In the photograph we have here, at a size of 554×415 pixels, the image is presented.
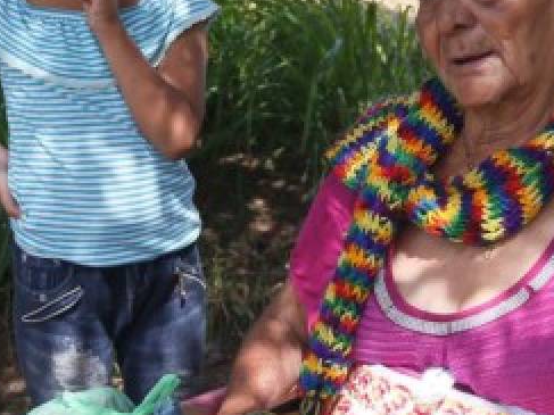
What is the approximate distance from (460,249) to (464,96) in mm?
257

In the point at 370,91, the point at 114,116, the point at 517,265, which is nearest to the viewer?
the point at 517,265

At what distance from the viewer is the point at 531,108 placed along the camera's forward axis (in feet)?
6.94

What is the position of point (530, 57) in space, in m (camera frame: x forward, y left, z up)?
(2.04, -0.41, 0.24)

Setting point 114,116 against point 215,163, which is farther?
point 215,163

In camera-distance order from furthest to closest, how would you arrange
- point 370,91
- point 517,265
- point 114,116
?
point 370,91 > point 114,116 > point 517,265

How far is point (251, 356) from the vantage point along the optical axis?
229cm

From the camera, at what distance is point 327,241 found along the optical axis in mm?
2299

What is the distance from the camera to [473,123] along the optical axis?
2.21 meters

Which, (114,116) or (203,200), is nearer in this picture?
(114,116)

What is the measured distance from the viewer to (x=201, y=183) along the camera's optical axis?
4.88 m

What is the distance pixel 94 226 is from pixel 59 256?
92 millimetres

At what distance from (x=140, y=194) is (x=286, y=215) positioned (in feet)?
7.37

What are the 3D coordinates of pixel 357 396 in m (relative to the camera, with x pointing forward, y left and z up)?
(2.13, -0.14, -0.32)

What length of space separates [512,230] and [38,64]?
1.03 meters

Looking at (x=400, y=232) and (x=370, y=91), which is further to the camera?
(x=370, y=91)

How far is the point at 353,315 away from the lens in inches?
85.0

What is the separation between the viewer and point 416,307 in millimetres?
2128

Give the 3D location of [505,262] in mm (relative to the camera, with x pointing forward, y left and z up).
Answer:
(2057, -371, -89)

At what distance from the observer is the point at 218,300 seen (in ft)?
13.8

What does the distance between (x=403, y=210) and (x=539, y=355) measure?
352mm

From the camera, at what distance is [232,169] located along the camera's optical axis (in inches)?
195

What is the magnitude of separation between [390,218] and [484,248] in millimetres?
175
